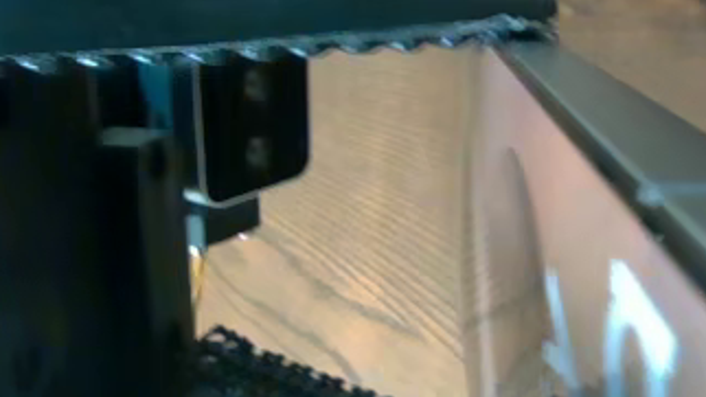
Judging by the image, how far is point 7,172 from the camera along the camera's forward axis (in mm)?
103

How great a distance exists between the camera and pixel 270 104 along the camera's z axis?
0.609ft

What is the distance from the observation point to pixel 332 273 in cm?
51.3

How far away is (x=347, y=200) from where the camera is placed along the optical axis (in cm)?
49.5

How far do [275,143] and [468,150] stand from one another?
20.0cm

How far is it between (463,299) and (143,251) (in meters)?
0.255

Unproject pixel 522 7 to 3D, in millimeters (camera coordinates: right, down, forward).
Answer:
(23, -25, 92)

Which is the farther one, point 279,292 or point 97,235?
point 279,292

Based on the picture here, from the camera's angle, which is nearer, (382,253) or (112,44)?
(112,44)

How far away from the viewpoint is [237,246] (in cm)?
69.8

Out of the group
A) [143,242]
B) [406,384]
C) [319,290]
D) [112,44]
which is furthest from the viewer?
[319,290]

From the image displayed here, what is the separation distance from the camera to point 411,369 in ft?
1.363

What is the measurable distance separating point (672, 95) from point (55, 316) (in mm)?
225

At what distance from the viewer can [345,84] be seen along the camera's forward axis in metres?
0.508

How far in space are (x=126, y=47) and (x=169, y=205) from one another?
0.064 metres

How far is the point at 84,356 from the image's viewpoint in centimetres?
12.9

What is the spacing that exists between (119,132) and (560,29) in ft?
0.758

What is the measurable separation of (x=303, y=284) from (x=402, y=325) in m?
0.147

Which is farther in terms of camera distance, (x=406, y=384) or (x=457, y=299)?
(x=406, y=384)

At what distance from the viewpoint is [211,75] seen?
0.170 meters

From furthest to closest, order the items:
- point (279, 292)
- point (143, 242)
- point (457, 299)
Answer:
point (279, 292) → point (457, 299) → point (143, 242)

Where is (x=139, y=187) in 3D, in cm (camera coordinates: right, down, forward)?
(-3.9, -0.2, 13.5)

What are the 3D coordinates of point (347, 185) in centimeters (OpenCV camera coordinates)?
(-0.3, -0.9, 49.6)
